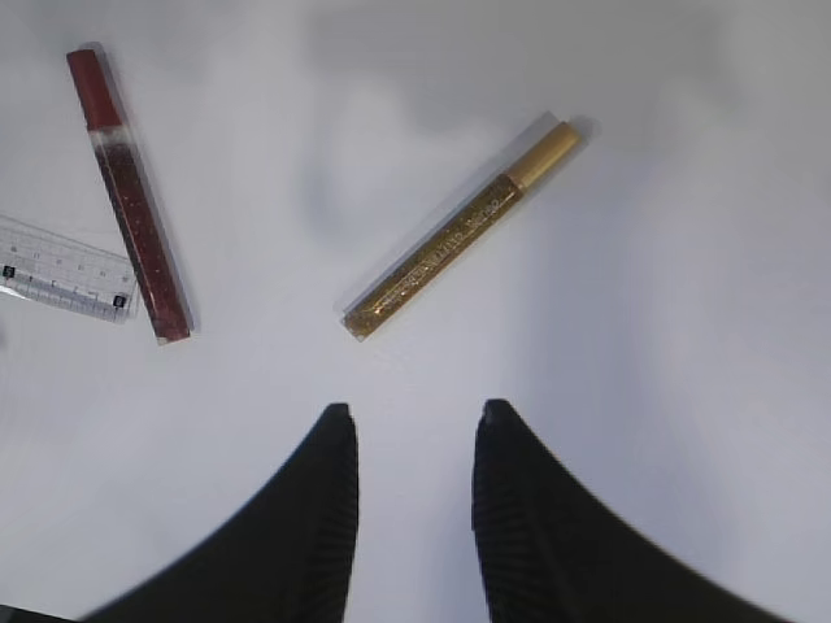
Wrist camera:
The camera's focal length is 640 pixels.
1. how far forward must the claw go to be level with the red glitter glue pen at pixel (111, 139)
186 millimetres ahead.
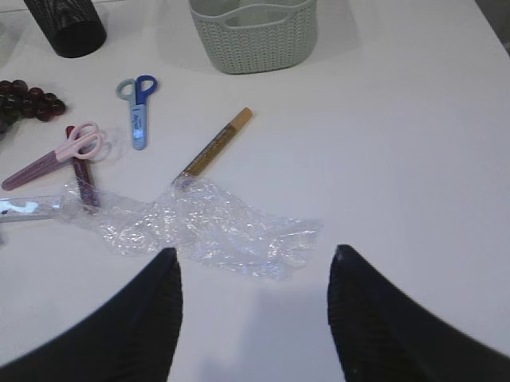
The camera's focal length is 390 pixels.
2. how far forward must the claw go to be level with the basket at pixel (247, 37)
381 millimetres ahead.
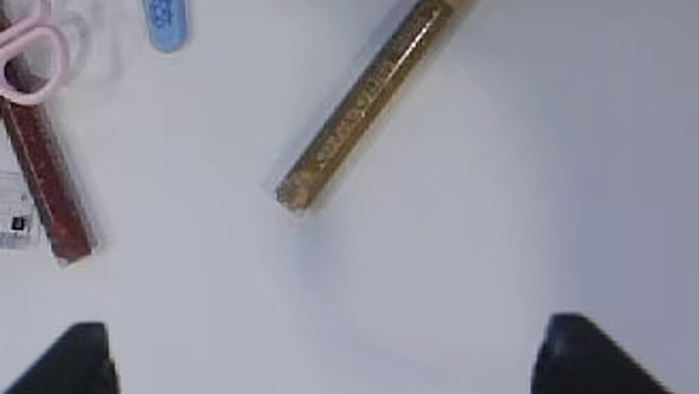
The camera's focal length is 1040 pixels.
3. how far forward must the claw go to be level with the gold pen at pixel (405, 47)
269 millimetres ahead.
